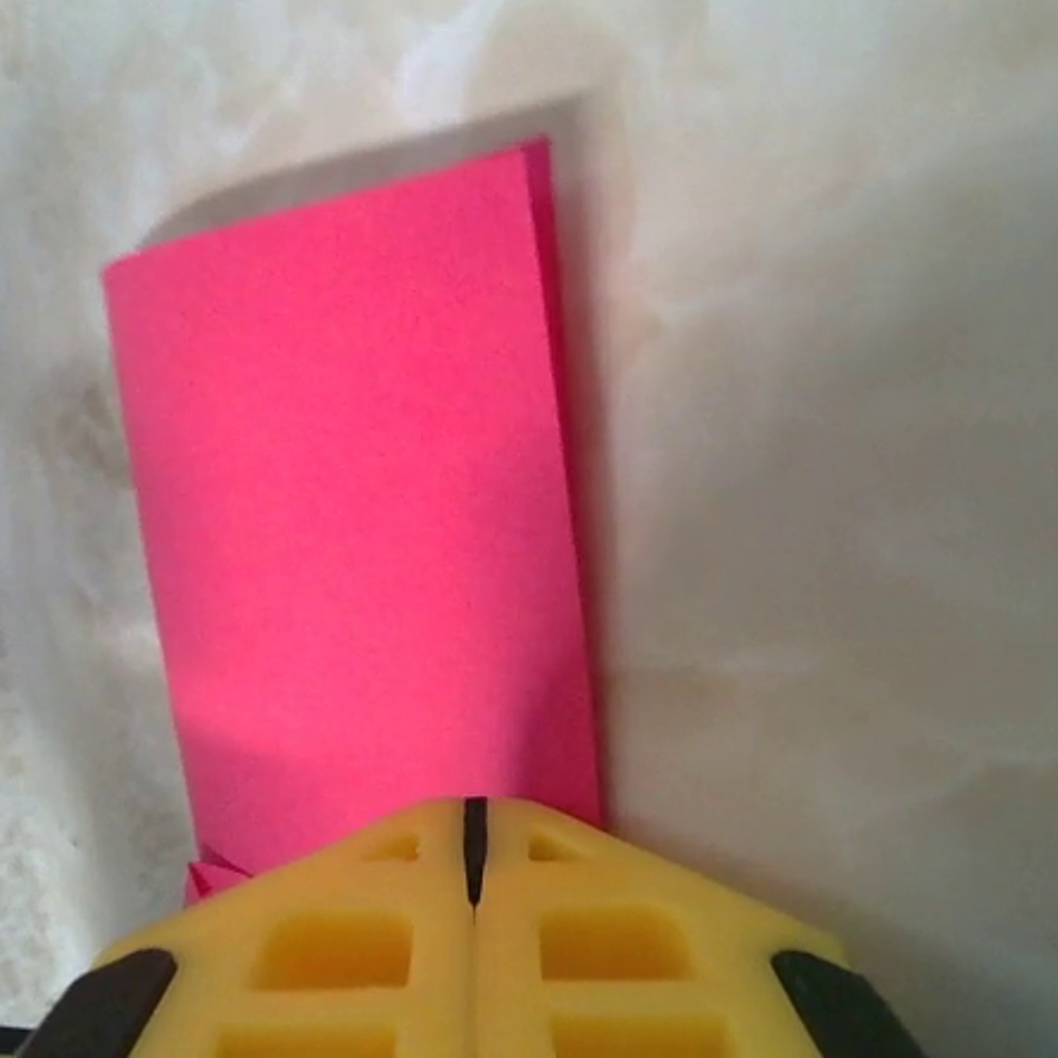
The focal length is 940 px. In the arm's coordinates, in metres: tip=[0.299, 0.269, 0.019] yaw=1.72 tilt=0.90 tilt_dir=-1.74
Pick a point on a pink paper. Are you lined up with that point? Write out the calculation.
Pink paper: at (338, 386)
Spot straight below the gripper: (539, 822)
Gap right in the image ≈ -0.026 m
Gap up in the image ≈ 0.044 m
Image right, in the arm's axes = (cos(yaw), sin(yaw)) = (cos(1.72), sin(1.72)) = (-0.149, 0.989)
Image up, in the arm's axes = (-sin(yaw), cos(yaw)) = (-0.989, -0.149)
Move = gap right * image right + gap up * image up = -0.026 * (-0.149, 0.989) + 0.044 * (-0.989, -0.149) = (-0.040, -0.032) m
Goal = tip + move = (0.299, 0.269) + (-0.040, -0.032) = (0.259, 0.237) m
Length of the move = sqrt((-0.040)^2 + (-0.032)^2) = 0.051 m
Lined up (within 0.02 m)? 0.051 >= 0.02, so no
